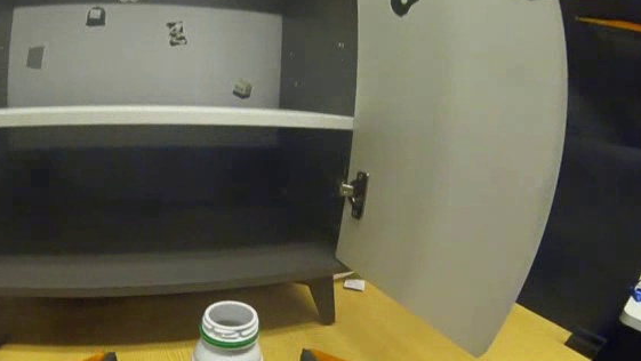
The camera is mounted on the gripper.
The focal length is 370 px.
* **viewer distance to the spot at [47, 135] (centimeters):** 44.7
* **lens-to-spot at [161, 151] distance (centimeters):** 54.8
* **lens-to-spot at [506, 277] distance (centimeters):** 26.7
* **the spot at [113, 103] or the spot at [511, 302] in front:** spot at [511, 302]
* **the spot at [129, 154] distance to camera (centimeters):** 52.4
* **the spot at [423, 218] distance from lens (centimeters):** 35.2
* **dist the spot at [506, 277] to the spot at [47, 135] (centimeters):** 62.9
